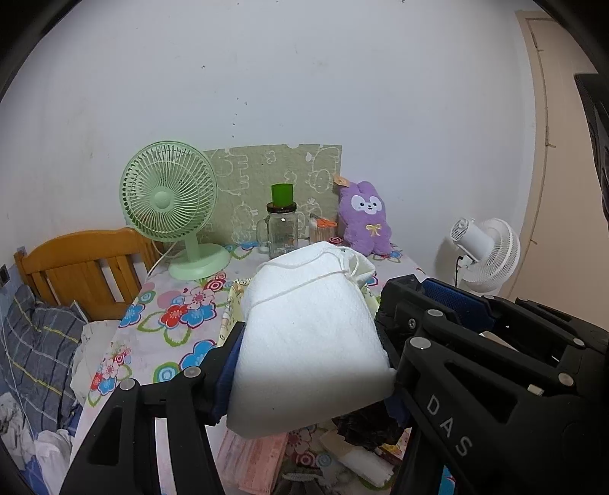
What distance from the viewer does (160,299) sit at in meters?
0.441

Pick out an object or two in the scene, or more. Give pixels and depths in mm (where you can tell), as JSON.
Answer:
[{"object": "fat white drawstring bag", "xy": [308, 334], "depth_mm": 84}, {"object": "bed", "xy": [42, 343]}]

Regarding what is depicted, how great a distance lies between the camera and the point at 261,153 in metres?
0.579

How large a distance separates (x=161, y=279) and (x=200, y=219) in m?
0.209

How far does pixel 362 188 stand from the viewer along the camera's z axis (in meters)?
0.640

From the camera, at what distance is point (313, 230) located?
0.639m

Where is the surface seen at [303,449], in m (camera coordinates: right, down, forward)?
(-0.004, 0.210, 0.209)

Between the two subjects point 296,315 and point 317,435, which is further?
point 317,435

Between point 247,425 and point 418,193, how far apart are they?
2.717ft

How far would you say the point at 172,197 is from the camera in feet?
1.236

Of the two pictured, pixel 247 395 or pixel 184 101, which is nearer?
pixel 247 395

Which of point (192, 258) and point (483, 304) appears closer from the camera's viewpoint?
point (483, 304)

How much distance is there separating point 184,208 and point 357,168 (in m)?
0.494

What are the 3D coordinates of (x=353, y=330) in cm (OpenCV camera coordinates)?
(1.7, 2.4, 8.4)

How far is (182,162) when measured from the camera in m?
0.360

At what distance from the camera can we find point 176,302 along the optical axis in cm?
43.7

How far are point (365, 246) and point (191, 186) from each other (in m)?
0.437

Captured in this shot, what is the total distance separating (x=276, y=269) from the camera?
113 mm
